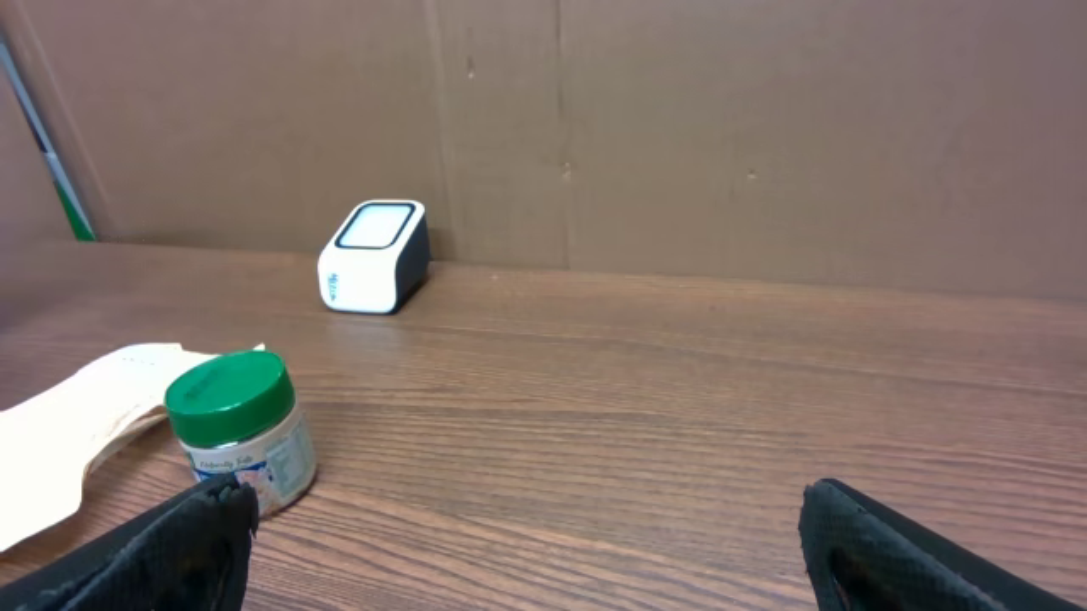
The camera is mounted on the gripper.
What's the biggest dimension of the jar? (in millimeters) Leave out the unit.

101

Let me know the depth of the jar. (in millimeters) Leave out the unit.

299

